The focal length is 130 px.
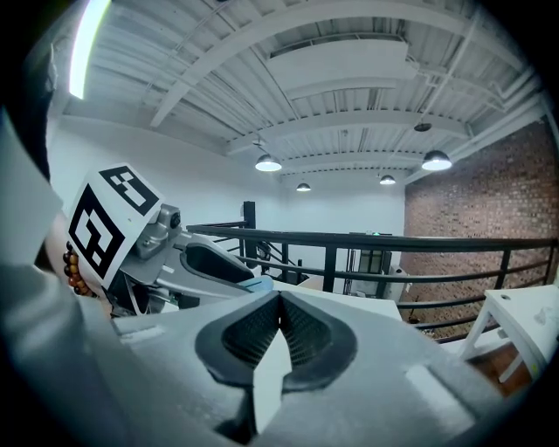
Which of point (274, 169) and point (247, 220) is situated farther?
point (274, 169)

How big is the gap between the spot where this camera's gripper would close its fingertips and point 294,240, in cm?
66.8

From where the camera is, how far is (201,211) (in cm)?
295.9

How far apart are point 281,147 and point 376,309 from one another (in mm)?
4114

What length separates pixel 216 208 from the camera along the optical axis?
332.8cm

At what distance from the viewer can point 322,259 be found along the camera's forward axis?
5.839 meters

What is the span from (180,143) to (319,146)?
351.7cm

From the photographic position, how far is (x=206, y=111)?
1.862 metres

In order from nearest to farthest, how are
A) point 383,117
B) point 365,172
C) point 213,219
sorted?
1. point 383,117
2. point 213,219
3. point 365,172

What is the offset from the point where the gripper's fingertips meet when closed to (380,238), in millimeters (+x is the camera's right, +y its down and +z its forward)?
(511, 19, 466)

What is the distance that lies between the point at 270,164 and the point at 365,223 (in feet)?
16.005

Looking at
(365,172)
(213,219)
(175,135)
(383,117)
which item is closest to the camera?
(383,117)

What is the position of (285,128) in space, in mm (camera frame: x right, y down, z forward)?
(106, -2002, 2420)

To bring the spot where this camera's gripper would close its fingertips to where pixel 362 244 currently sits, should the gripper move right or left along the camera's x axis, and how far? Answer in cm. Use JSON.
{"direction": "right", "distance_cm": 43.0}

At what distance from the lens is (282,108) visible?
1.992 meters

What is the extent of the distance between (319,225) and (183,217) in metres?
5.202

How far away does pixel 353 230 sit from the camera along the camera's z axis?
5392 millimetres

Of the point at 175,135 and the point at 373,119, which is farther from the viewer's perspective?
the point at 175,135

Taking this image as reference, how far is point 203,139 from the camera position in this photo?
2604mm

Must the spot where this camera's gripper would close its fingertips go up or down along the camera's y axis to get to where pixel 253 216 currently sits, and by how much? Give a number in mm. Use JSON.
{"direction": "up", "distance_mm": 187}

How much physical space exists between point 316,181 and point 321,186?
0.343m

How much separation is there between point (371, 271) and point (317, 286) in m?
5.081

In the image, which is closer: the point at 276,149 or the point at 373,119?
the point at 373,119

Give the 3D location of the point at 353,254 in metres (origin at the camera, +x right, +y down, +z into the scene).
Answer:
(3.299, 1.359, 5.468)

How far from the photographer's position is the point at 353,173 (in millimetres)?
5070

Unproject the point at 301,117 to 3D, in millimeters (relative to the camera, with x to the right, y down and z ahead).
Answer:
(436, -2159, 2230)

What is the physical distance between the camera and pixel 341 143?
3.118m
